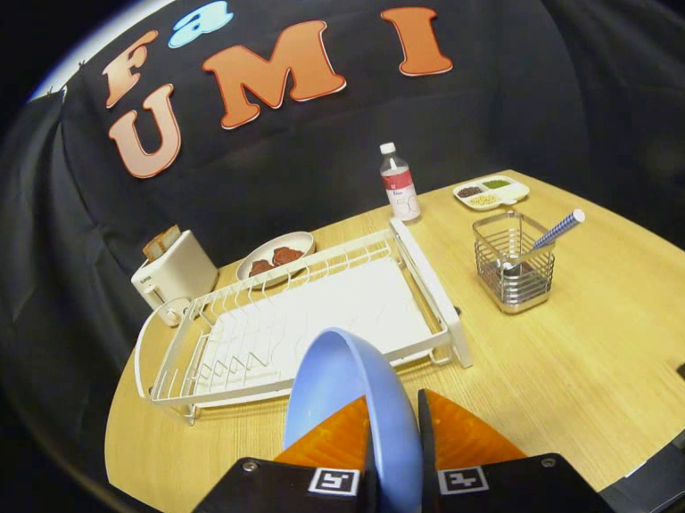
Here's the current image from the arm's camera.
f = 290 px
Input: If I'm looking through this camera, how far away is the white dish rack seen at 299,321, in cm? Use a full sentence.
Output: Measured from the camera, the white dish rack seen at 299,321 is 42.1 cm away.
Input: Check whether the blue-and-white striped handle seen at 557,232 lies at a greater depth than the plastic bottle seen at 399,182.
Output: no
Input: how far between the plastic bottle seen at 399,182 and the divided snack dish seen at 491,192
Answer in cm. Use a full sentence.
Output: Measured point to point, the plastic bottle seen at 399,182 and the divided snack dish seen at 491,192 are 22.8 cm apart.
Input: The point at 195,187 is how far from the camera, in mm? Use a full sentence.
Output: Measured from the camera, the point at 195,187 is 751 mm away.
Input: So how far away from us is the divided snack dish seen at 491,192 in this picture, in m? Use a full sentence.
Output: The divided snack dish seen at 491,192 sits 0.573 m from the camera.
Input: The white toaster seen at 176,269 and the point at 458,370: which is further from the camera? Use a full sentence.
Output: Measured from the camera, the farther of the white toaster seen at 176,269 and the point at 458,370 is the white toaster seen at 176,269.
